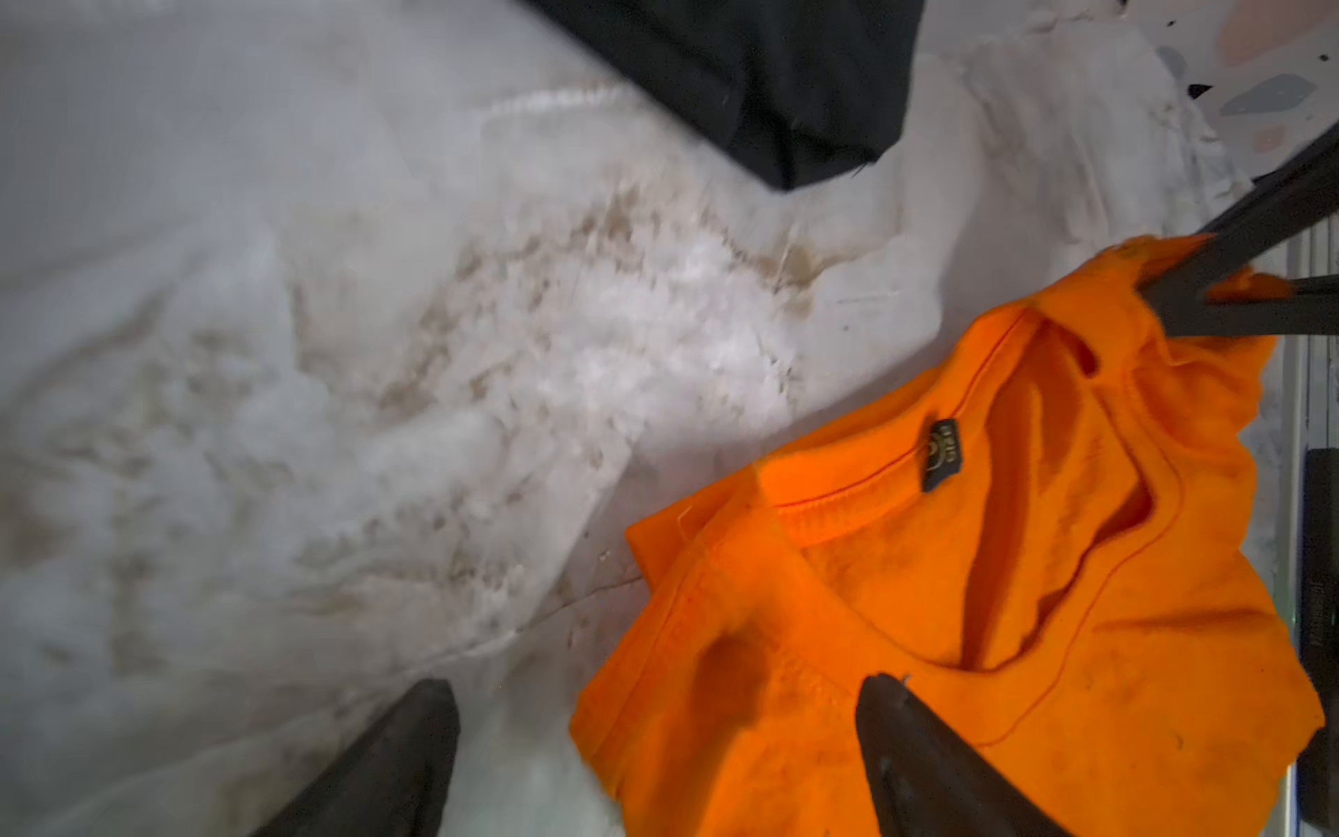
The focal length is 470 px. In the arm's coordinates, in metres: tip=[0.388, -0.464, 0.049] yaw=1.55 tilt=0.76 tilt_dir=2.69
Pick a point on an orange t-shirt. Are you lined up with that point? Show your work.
Orange t-shirt: pixel (1057, 591)
Where the gripper would land if lowered straight down: (652, 686)
Error right in the picture ≈ 0.146 m
Error up in the picture ≈ 0.012 m
Picture right, in the arm's axes = (cos(yaw), sin(yaw)) = (cos(1.55), sin(1.55)) = (0.021, 1.000)
Picture up, in the arm's axes = (-sin(yaw), cos(yaw)) = (-1.000, 0.021)
Move = error right × picture right + error up × picture up = 0.146 × (0.021, 1.000) + 0.012 × (-1.000, 0.021) = (-0.009, 0.146) m
New position = tip + move = (0.388, -0.464) + (-0.009, 0.146) = (0.379, -0.318) m
Distance to move = √((-0.009)² + 0.146²) = 0.146 m
Lined up (within 0.02 m)? 0.146 ≥ 0.02, so no
